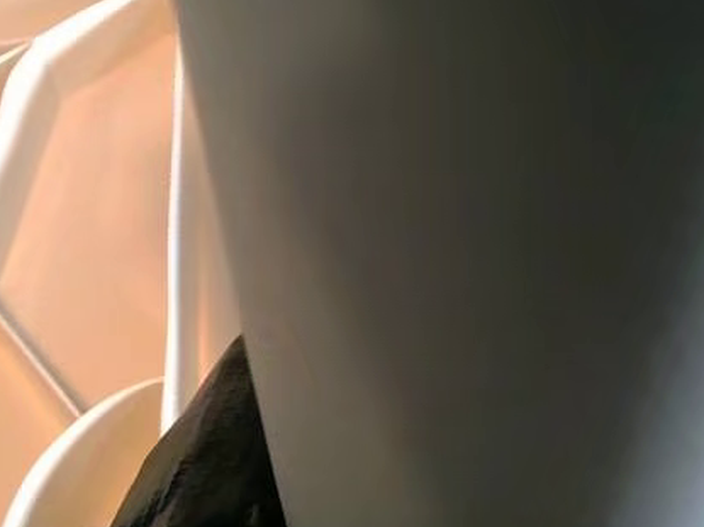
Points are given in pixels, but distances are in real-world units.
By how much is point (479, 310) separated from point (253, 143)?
0.022 meters

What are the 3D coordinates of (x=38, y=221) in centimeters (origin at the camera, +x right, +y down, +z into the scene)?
(-10.1, -1.4, 22.6)

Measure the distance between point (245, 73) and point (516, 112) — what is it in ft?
0.069

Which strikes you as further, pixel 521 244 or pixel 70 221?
pixel 70 221

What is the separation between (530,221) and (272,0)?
0.91 inches

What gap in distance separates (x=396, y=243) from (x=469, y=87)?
0.041 feet

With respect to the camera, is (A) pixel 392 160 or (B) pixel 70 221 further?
(B) pixel 70 221

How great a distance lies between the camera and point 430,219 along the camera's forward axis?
4.7 centimetres

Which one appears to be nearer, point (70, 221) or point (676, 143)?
point (676, 143)

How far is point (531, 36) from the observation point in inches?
1.58

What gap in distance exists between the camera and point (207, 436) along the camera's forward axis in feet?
0.215

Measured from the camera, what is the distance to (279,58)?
48 mm

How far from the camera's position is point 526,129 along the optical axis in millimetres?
43

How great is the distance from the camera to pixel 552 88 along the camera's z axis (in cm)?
4.1

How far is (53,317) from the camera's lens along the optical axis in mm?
186

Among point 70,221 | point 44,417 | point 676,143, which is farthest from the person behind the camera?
point 70,221

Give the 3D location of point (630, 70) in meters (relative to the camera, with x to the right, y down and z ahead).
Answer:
(0.017, -0.012, 0.040)

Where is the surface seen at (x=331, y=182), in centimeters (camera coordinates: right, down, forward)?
(-0.1, -0.6, 4.9)

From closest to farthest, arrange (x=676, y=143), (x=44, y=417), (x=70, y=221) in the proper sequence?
(x=676, y=143) < (x=44, y=417) < (x=70, y=221)

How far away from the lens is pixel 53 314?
7.39 inches

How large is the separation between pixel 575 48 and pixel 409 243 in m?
0.017

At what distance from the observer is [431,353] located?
5.2 centimetres

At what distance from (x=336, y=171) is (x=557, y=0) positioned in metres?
0.019
